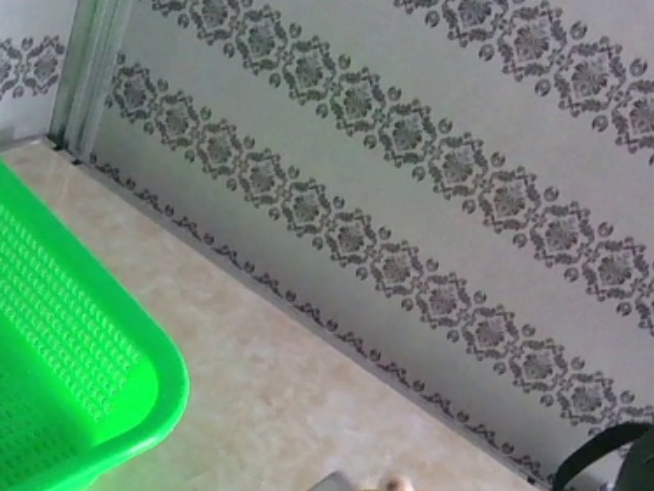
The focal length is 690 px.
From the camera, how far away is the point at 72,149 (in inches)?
33.14

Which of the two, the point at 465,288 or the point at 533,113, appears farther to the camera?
the point at 465,288

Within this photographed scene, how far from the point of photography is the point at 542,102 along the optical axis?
61.2cm

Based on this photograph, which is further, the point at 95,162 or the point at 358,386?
the point at 95,162

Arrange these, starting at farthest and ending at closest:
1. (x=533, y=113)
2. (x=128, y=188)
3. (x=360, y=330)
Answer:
(x=128, y=188) → (x=360, y=330) → (x=533, y=113)

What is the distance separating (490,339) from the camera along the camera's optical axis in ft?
2.328

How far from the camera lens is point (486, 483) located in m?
0.631

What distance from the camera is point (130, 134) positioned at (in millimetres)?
830

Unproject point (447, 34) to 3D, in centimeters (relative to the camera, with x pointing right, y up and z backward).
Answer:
(11.1, 19.2, -63.0)

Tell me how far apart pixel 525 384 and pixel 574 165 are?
0.239 metres

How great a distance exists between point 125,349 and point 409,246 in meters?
0.332

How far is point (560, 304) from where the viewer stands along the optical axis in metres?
0.663

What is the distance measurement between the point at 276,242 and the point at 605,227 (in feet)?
1.172

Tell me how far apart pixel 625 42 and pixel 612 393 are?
33.8cm

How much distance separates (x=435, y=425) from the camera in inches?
26.31

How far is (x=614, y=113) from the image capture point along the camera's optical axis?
58.7 centimetres

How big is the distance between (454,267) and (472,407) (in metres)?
0.165

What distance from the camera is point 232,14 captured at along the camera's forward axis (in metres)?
0.721

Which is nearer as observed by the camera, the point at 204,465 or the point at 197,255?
the point at 204,465

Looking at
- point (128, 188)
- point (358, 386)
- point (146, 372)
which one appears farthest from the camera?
point (128, 188)

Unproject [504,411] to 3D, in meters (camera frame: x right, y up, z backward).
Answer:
(0.192, -0.180, -0.730)

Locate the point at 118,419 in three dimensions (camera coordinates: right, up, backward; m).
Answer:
(-0.144, -0.121, -0.486)

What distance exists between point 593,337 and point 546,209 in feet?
0.453
